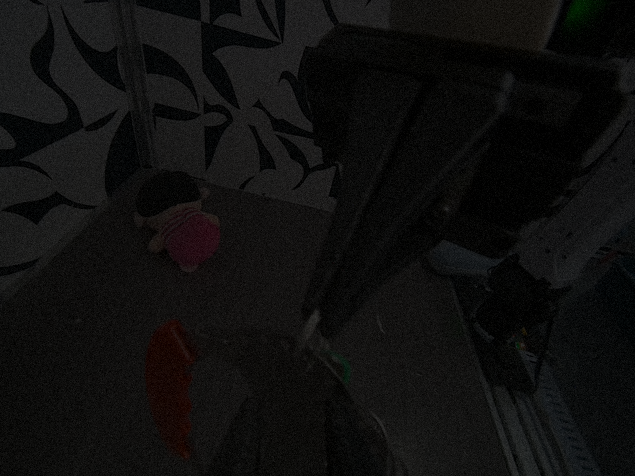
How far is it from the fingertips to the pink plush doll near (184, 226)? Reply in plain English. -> From the fingertips, the distance to the pink plush doll near (184, 226) comes to 0.441m.
